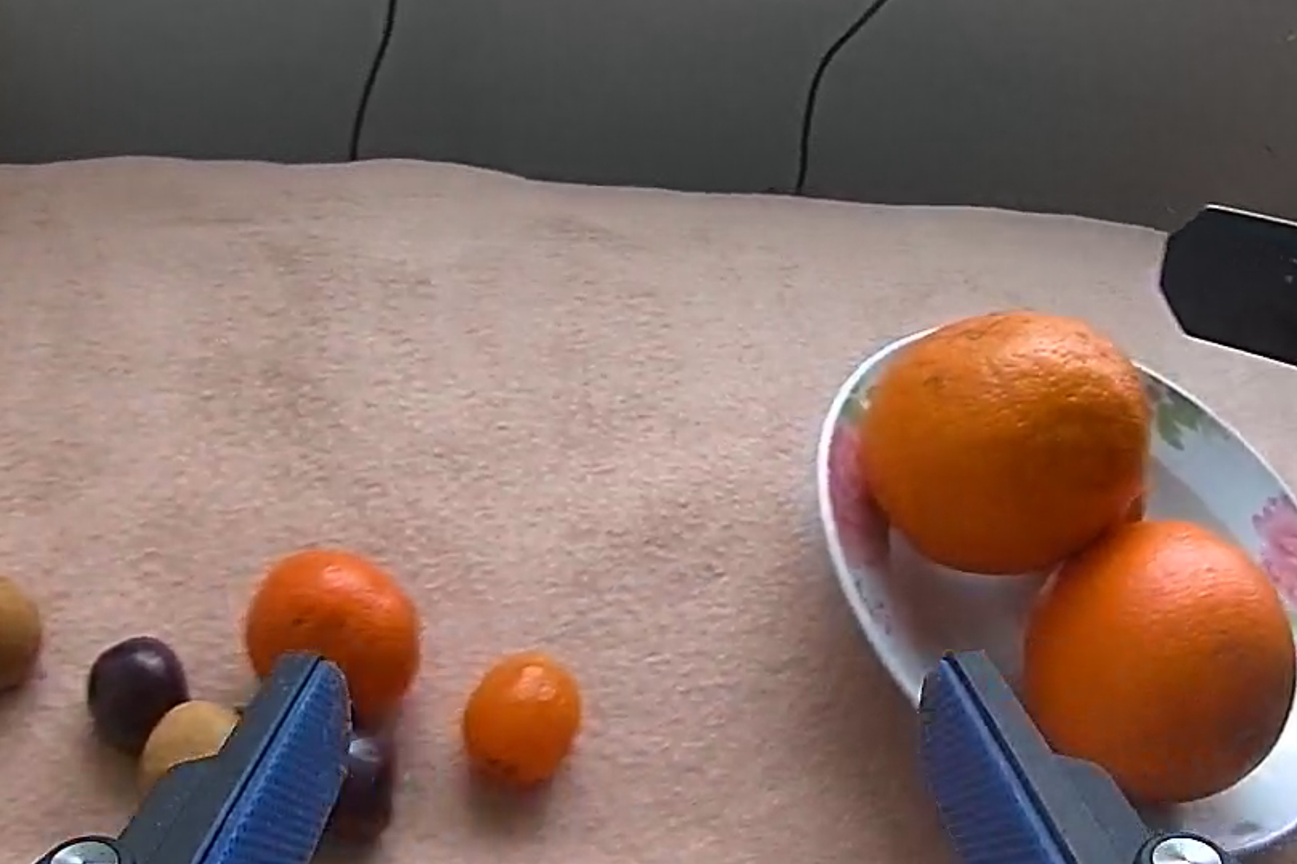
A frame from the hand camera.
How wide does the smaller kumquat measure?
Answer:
I'd estimate 0.025 meters.
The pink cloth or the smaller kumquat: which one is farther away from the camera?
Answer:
The pink cloth.
